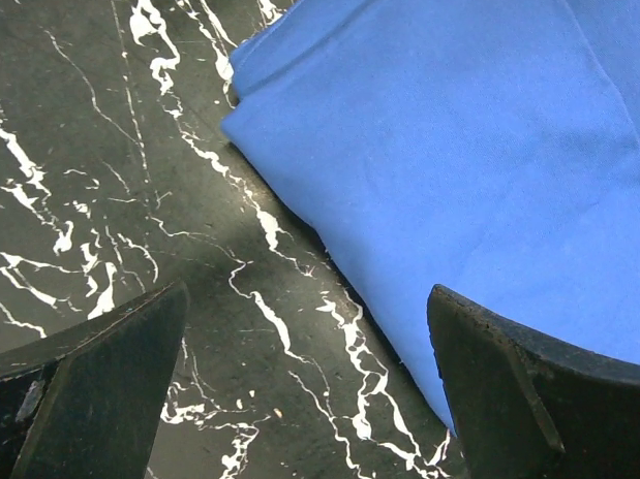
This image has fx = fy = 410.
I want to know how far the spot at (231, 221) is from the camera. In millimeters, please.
Approximately 274 millimeters.
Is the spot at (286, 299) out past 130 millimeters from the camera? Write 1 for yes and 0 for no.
1
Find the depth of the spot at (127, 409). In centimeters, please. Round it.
Around 10 centimeters.
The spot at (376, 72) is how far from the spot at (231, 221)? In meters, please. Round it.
Approximately 0.13 meters.
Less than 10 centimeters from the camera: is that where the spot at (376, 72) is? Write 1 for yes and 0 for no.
0
